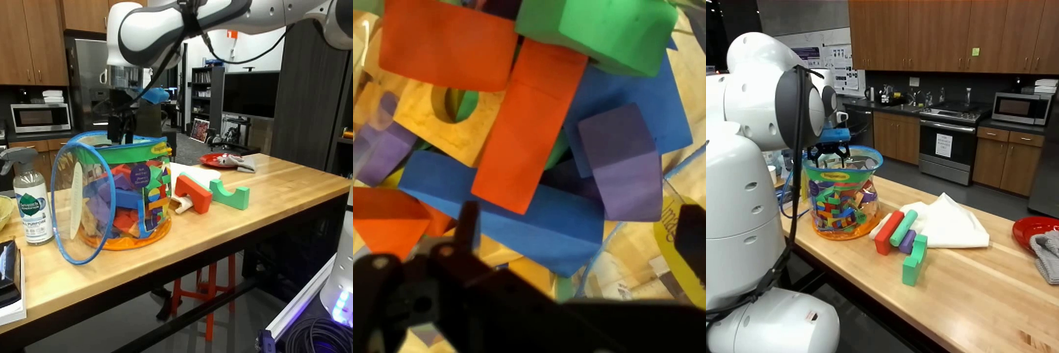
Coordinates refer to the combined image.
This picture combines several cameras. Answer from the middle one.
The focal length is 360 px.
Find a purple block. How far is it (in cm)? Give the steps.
Pixel: (624, 167)
Edge pixels: (594, 179), (660, 154)
Size in the image = √((660 − 594)² + (179 − 154)²) = 71 px
Real size ≈ 3.8 cm
Depth = focal length × real size / size in the image = 360 × 3.8 / 71 = 19.3 cm
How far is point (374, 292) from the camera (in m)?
0.093
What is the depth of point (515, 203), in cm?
22.6
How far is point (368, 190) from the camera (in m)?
0.278
